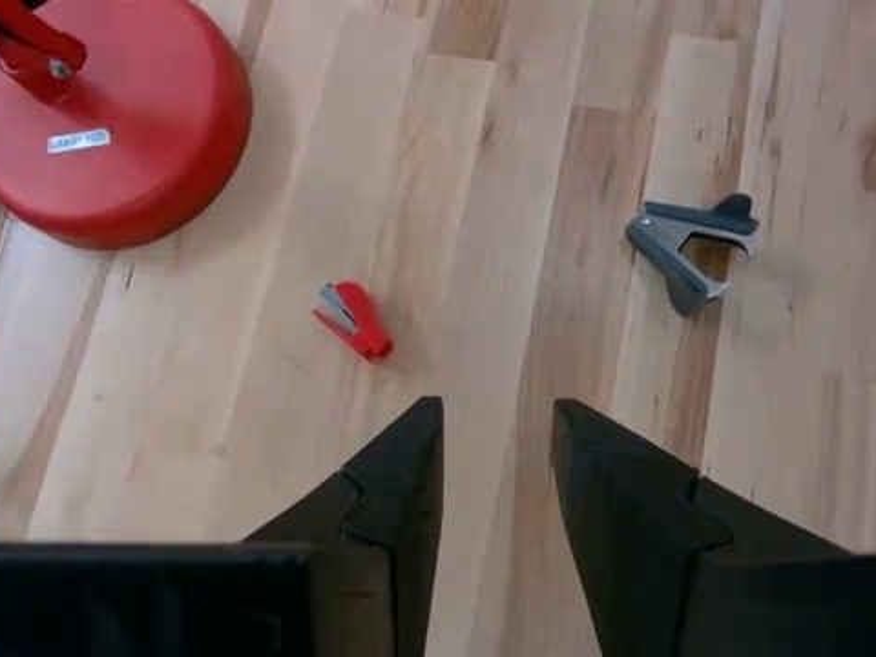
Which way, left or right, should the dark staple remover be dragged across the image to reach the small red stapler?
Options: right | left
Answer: left
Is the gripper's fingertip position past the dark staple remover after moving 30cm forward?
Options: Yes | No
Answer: Yes
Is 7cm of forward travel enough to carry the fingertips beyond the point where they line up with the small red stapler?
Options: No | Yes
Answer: No
